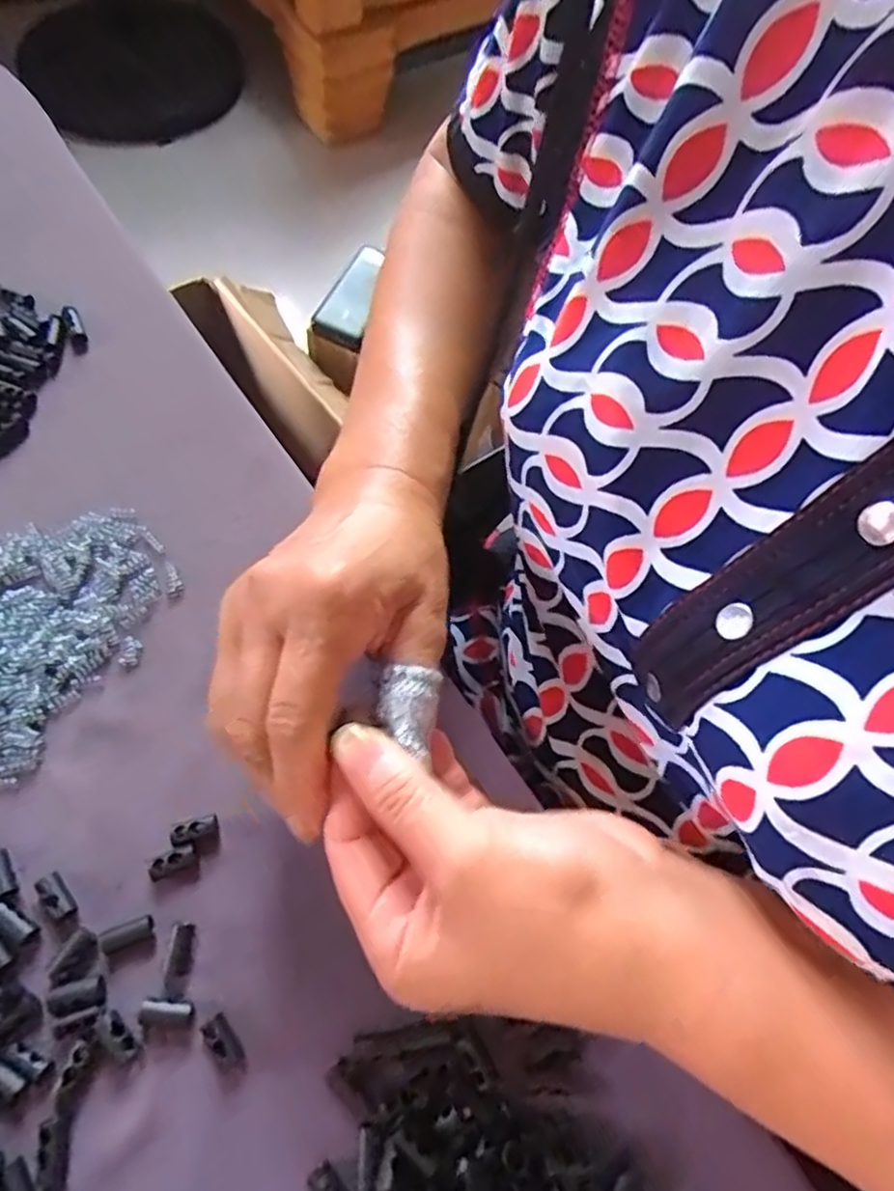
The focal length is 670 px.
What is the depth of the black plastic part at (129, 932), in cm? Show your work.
Opposite edges: (98, 946), (154, 924)
Physical span ~ 2.3 cm
Apparent span = sqrt((154 - 98)**2 + (946 - 924)**2) = 60 px
Depth = focal length * physical span / apparent span = 670 * 2.3 / 60 = 25.7 cm
